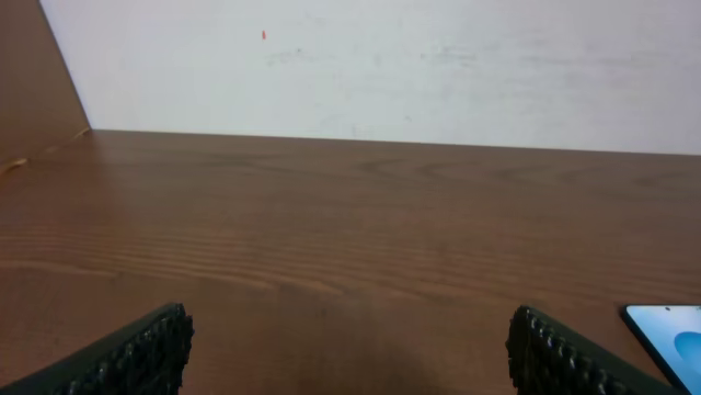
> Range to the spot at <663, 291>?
32.5cm.
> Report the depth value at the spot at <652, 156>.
58.1cm.
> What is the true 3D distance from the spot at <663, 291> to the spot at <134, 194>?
59.6cm.
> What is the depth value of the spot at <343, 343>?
27.8cm.
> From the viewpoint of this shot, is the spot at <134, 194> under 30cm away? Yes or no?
No.
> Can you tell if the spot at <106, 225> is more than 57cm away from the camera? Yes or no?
No.
